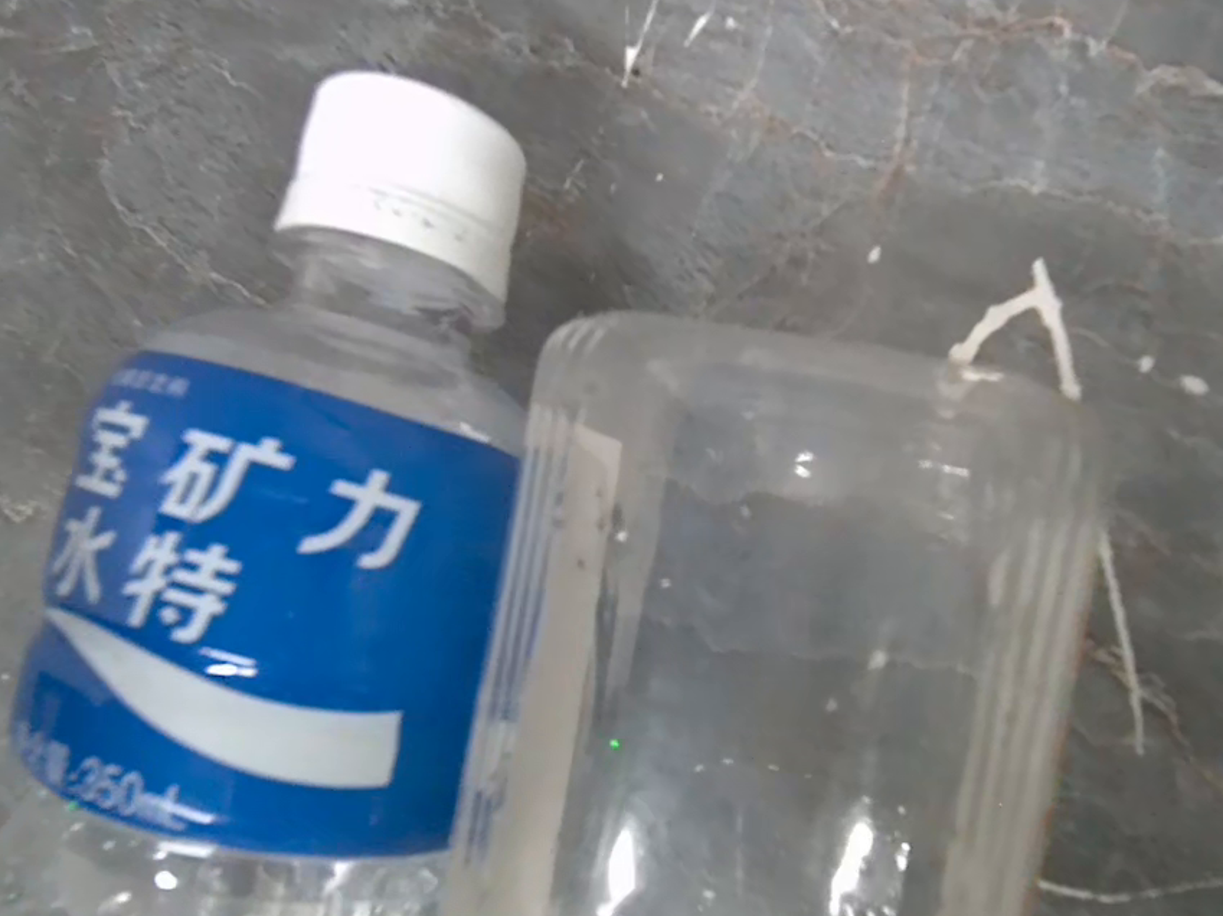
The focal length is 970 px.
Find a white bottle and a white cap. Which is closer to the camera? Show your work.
White bottle: at (283, 527), depth ≈ 10.3 cm
White cap: at (406, 162), depth ≈ 12.3 cm
Compare the depths: 10.3 < 12.3
Closer: white bottle
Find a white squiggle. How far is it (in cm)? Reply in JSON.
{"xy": [1032, 300], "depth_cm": 14.9}
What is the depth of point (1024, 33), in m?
0.152
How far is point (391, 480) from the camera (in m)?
0.107
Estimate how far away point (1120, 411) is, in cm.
14.5
